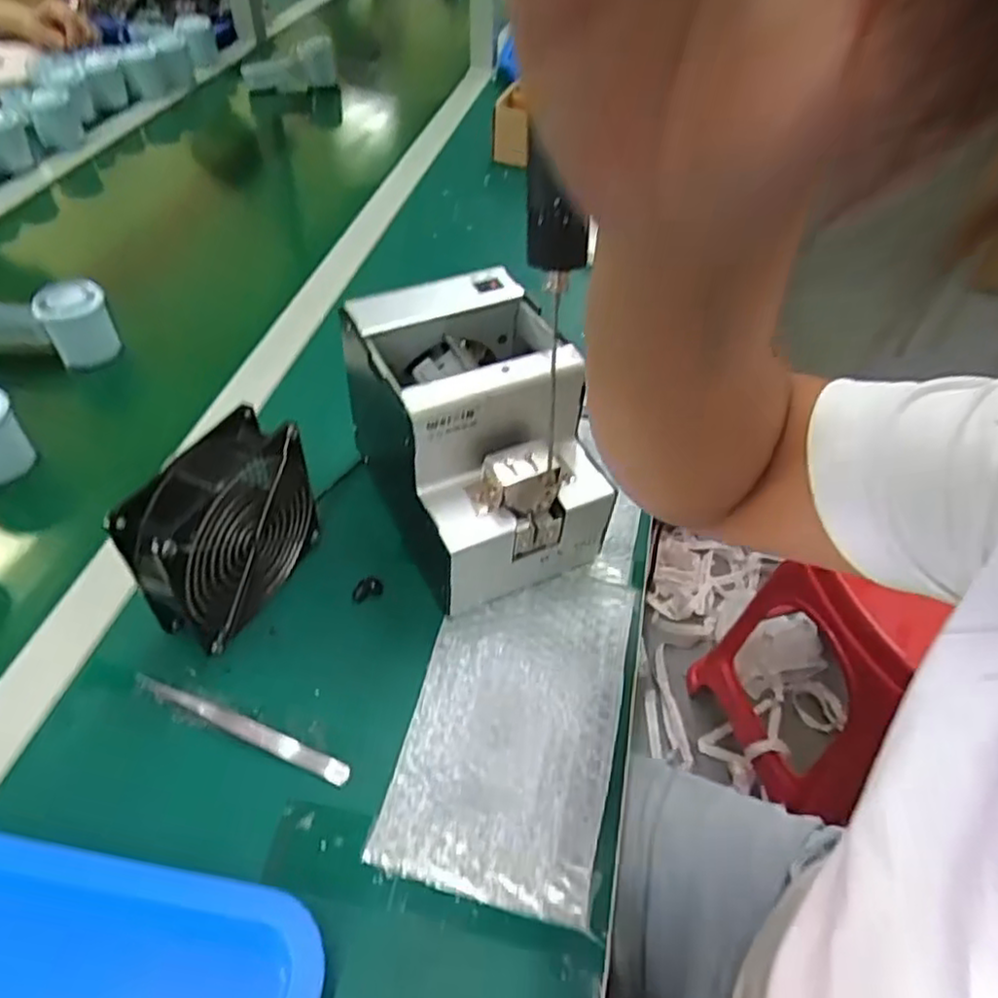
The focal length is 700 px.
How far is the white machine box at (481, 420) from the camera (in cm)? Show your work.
Opposite edges: (438, 279), (514, 592)
True size across the view ~ 22.7 cm
Apparent size = sqrt((514 - 438)**2 + (592 - 279)**2) = 322 px
Depth = focal length * true size / apparent size = 700 * 22.7 / 322 = 49.3 cm
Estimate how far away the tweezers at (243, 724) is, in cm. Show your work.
Opposite edges: (137, 676), (349, 779)
True size across the view ~ 14.1 cm
Apparent size = sqrt((349 - 137)**2 + (779 - 676)**2) = 236 px
Depth = focal length * true size / apparent size = 700 * 14.1 / 236 = 41.8 cm
